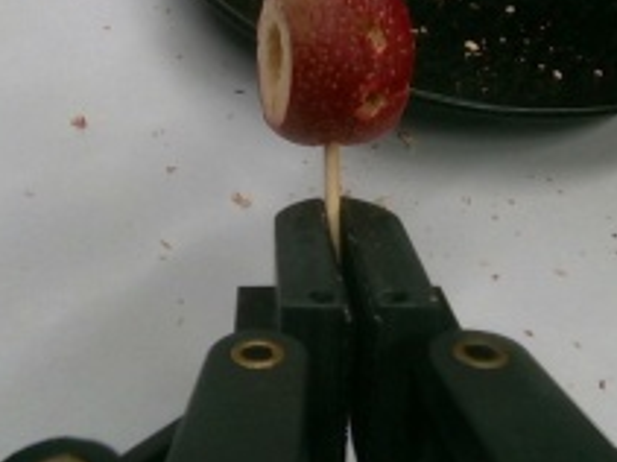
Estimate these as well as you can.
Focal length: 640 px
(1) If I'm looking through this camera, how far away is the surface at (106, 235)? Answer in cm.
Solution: 15.8 centimeters
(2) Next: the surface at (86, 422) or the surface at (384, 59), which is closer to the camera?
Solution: the surface at (384, 59)
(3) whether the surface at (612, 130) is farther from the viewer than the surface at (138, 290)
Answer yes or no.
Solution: yes
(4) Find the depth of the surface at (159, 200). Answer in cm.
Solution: 16.7 centimeters
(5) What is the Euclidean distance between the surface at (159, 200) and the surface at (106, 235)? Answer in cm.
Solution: 1.7 centimeters
